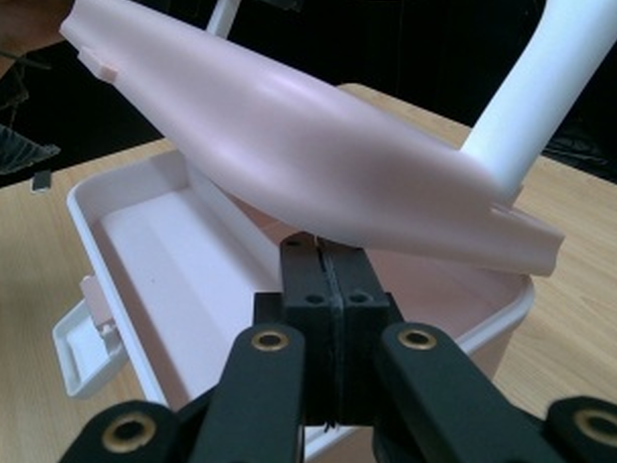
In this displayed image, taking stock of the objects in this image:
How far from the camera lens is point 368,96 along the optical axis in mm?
706

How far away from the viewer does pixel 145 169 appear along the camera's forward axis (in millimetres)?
278

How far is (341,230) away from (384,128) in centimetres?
2.1

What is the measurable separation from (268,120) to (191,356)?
5.35 inches

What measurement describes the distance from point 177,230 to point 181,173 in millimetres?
50

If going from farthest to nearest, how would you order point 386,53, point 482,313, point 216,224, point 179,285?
1. point 386,53
2. point 216,224
3. point 179,285
4. point 482,313

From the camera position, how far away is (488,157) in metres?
0.131

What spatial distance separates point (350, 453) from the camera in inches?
5.53

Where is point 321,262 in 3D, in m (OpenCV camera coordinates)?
(0.003, 0.007, 0.095)

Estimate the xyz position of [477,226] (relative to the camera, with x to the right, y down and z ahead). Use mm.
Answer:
(46, -1, 124)

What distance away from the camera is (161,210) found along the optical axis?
278mm

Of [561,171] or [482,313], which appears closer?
[482,313]

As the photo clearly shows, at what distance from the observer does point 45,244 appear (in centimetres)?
42.6

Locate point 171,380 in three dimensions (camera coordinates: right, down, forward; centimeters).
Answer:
(-5.7, 6.2, 17.8)

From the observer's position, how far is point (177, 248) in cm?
24.8

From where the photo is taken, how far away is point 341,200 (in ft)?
0.285

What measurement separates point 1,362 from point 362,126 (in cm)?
35.2

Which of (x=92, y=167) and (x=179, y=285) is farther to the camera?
(x=92, y=167)

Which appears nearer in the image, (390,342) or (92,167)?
(390,342)

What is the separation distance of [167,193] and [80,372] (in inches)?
5.37

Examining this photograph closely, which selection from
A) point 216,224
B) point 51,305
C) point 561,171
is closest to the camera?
point 216,224

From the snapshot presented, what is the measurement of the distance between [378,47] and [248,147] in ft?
5.082

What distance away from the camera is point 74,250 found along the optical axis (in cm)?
41.7
